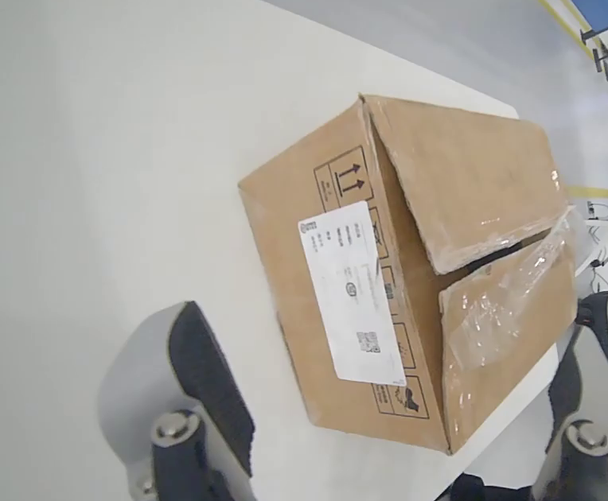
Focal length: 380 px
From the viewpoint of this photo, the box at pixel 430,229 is 0.228 m away.
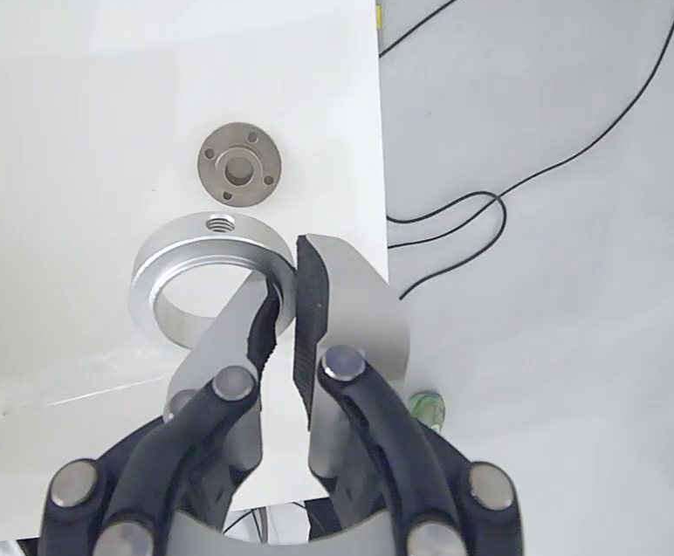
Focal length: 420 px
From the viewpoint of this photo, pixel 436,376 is 1.176 m away.
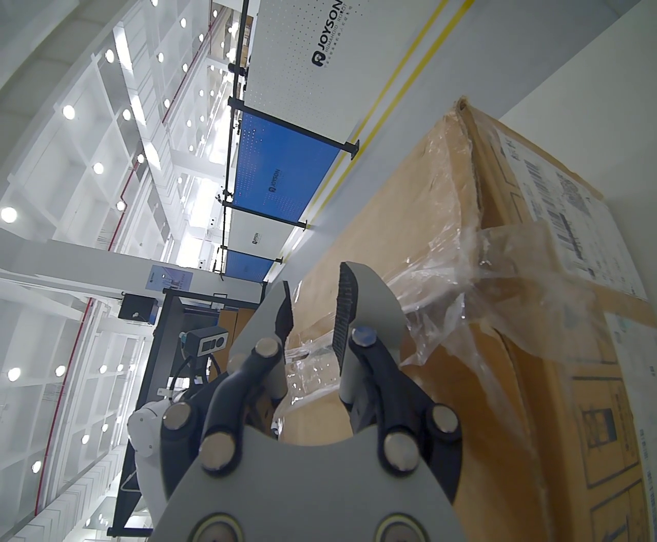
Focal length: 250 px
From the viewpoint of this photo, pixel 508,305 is 0.076 m away.
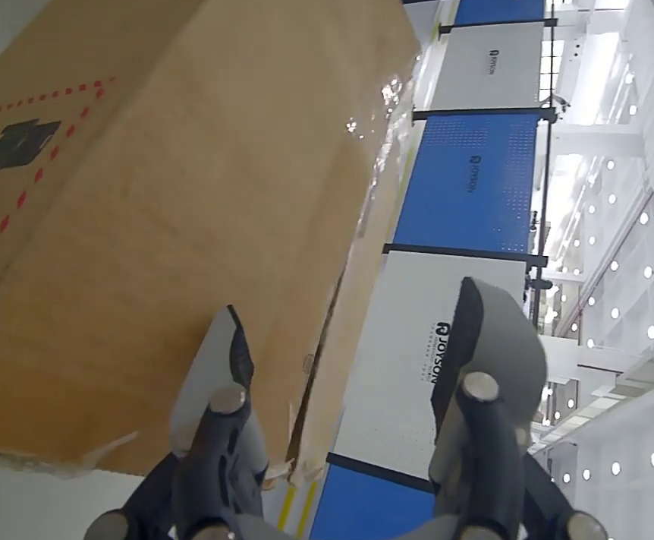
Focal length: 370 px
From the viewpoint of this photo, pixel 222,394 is 0.089 m away.
